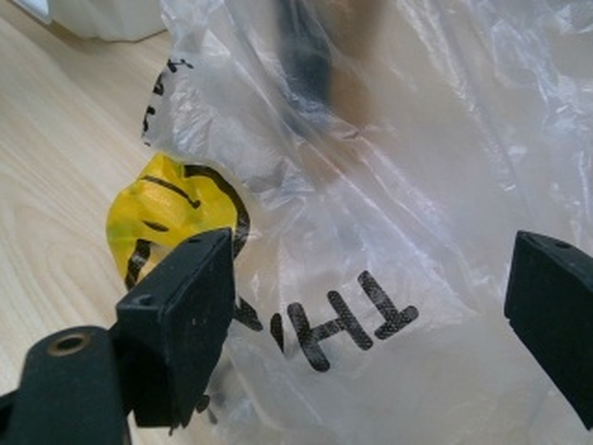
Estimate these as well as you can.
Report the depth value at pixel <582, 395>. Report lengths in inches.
roughly 2.9 in
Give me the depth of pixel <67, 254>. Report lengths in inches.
roughly 8.5 in
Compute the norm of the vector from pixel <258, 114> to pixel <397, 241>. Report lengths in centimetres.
roughly 9.4 cm
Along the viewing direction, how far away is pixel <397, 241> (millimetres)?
roughly 195 mm
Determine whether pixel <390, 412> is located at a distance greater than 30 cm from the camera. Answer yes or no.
no
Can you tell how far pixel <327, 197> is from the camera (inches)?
roughly 8.2 in
